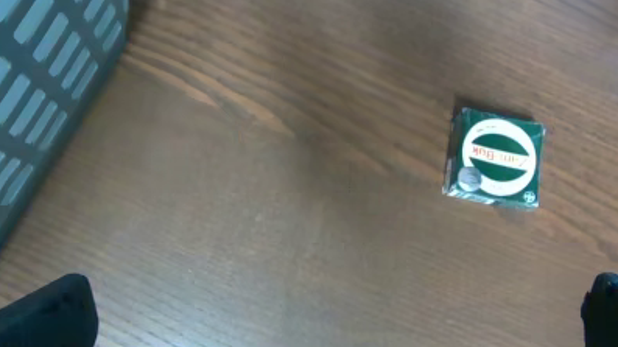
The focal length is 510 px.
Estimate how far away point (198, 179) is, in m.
0.36
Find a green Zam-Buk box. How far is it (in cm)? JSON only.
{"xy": [495, 142], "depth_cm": 36.6}
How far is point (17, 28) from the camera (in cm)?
22.1
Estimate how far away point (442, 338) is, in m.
0.35
